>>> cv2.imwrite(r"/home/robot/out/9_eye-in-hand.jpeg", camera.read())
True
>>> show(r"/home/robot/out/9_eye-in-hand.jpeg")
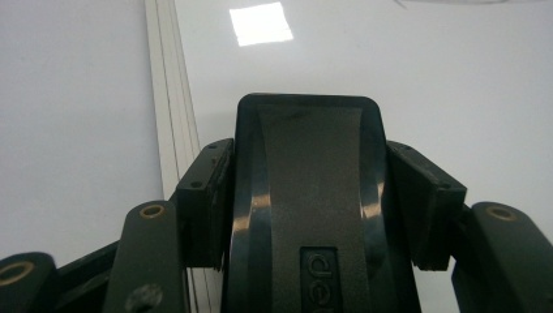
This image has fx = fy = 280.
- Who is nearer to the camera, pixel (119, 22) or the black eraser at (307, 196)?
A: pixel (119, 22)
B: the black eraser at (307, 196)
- B: the black eraser at (307, 196)
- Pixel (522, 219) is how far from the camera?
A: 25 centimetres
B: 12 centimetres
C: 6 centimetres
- C: 6 centimetres
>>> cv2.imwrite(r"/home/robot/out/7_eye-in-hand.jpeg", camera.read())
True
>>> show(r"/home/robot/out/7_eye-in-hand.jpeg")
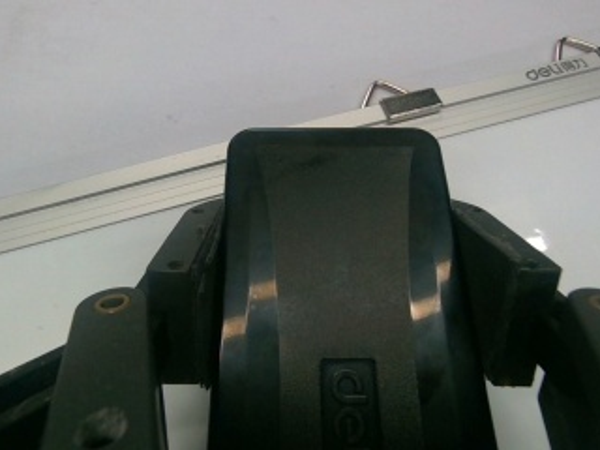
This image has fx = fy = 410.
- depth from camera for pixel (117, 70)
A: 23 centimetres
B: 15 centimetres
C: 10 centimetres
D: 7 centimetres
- B: 15 centimetres
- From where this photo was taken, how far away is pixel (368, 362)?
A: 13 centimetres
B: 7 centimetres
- B: 7 centimetres
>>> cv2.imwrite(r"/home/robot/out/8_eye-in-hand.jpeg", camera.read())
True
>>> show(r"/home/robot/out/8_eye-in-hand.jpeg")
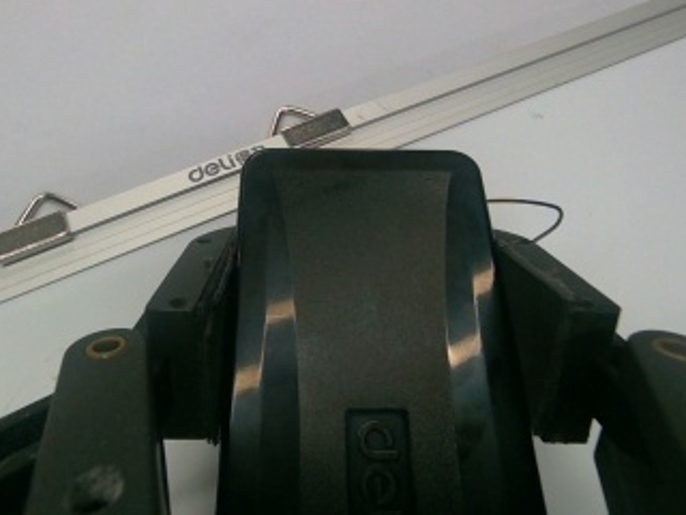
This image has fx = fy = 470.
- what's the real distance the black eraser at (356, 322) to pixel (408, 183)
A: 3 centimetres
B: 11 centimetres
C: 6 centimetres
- A: 3 centimetres
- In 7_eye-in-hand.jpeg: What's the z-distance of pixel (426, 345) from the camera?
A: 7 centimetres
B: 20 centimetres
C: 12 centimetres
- A: 7 centimetres
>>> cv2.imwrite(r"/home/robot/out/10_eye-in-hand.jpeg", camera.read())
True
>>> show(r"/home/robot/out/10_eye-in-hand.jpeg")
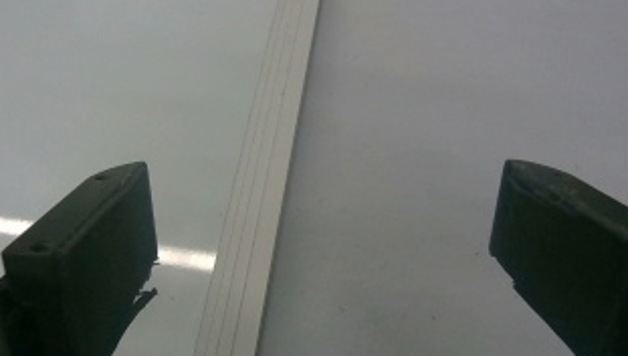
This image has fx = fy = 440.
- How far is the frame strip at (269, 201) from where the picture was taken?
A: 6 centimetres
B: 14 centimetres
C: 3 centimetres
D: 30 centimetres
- B: 14 centimetres
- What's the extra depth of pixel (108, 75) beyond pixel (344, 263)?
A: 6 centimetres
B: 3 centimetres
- B: 3 centimetres
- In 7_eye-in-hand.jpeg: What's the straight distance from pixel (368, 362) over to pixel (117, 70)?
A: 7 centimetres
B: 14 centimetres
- B: 14 centimetres
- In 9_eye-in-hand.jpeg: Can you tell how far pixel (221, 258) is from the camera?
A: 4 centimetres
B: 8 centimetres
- B: 8 centimetres
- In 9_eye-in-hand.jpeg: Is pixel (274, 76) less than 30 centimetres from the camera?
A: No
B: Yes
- B: Yes
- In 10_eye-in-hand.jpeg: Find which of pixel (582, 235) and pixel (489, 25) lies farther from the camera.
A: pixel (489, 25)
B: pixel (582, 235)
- A: pixel (489, 25)
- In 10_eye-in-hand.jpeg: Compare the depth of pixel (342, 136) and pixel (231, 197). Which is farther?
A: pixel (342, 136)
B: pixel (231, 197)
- A: pixel (342, 136)
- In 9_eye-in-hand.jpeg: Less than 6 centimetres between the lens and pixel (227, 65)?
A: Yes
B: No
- B: No
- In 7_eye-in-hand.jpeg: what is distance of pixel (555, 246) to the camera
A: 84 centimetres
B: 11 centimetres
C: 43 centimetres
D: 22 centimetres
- B: 11 centimetres
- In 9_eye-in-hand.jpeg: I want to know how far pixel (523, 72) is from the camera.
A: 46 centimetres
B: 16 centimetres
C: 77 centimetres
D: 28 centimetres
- B: 16 centimetres
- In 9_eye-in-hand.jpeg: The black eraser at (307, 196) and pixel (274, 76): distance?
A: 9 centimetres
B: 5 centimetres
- A: 9 centimetres
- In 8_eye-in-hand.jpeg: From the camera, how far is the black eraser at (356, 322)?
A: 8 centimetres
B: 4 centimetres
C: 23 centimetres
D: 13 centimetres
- A: 8 centimetres
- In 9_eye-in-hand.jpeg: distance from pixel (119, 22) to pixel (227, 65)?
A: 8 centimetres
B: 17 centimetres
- A: 8 centimetres
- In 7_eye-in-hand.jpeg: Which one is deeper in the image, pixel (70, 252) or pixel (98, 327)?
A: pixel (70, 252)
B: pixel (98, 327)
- A: pixel (70, 252)
